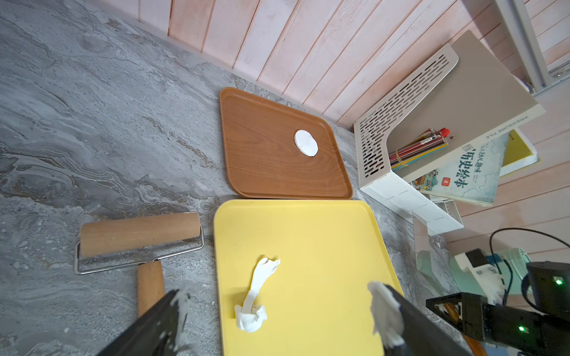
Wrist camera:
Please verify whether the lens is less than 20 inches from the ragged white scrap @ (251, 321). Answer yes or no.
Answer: Yes
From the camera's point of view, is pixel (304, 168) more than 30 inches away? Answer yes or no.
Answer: No
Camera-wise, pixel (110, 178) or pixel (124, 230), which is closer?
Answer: Pixel (124, 230)
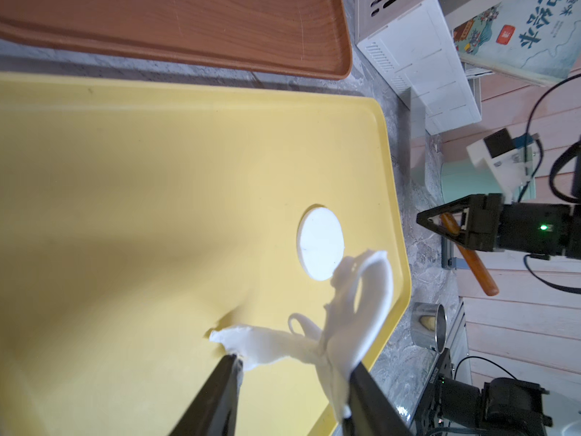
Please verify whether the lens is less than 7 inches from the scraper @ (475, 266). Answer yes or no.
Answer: No
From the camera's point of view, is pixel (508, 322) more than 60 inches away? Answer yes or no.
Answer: No
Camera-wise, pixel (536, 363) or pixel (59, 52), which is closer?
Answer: Pixel (59, 52)
